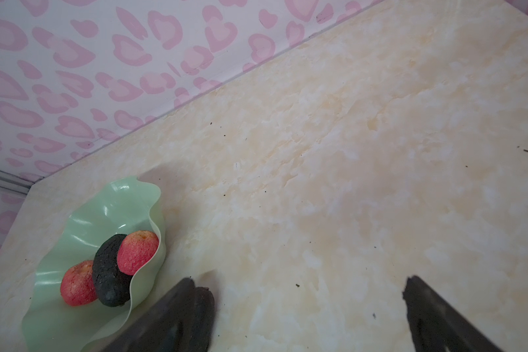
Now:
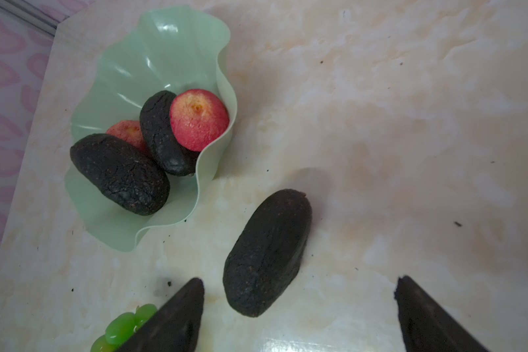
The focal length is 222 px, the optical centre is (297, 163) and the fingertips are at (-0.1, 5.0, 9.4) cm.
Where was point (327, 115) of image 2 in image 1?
[227, 229]
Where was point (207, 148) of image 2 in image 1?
[138, 271]
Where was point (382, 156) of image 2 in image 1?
[258, 250]
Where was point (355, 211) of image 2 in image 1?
[244, 292]
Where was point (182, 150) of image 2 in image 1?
[119, 280]
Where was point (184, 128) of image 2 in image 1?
[125, 260]
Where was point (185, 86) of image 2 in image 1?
[135, 225]
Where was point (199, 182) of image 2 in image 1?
[133, 299]
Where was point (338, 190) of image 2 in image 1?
[234, 280]
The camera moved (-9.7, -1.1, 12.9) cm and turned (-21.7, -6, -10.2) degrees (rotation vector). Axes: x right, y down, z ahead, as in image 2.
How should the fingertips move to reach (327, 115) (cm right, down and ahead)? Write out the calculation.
In image 1: (227, 229)
Lens distortion: small
Without the rotation = (227, 229) rotated by (21.7, 6, 10.2) degrees = (251, 132)
Shift in x = 251 − 327 = -76 px
Pixels from centre = 251 − 297 = -46 px
Depth = (focal length × move right − pixels from centre × move ahead) ÷ shift = (222 × (-9.7) − (-46) × 12.9) ÷ (-76) = (-2153.4 − (-593.4)) ÷ (-76) = -1560 ÷ (-76) = 20.5 cm
Right of the camera ≈ 2.7 cm
Down from the camera ≈ -4.1 cm
From the fingertips = (right, down, depth) − fingertips = (2.7, -4.1, 20.5) − (-0.1, 5.0, 9.4) = (2.8, -9.1, 11.1) cm
Would the fingertips close on that exact spot? no
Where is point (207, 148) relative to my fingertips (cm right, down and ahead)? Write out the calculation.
In image 1: (138, 271)
Lens distortion: small
Without the rotation = (138, 271) rotated by (21.7, 6, 10.2) degrees = (174, 153)
Shift in x = 174 − 207 = -33 px
Pixels from centre = 174 − 297 = -123 px
Depth = (focal length × move right − pixels from centre × move ahead) ÷ shift = (222 × (-9.7) − (-123) × 12.9) ÷ (-33) = (-2153.4 − (-1586.7)) ÷ (-33) = -566.7 ÷ (-33) = 17.2 cm
Right of the camera = (x − centre x) × depth ÷ focal length = (207 − 297) × 17.2 ÷ 222 = -7.0 cm
Down from the camera = (y − centre y) × depth ÷ focal length = (148 − 163) × 17.2 ÷ 222 = -1.2 cm
From the fingertips = (right, down, depth) − fingertips = (-7.0, -1.2, 17.2) − (-0.1, 5.0, 9.4) = (-6.9, -6.2, 7.8) cm
Would the fingertips close on that exact spot? no
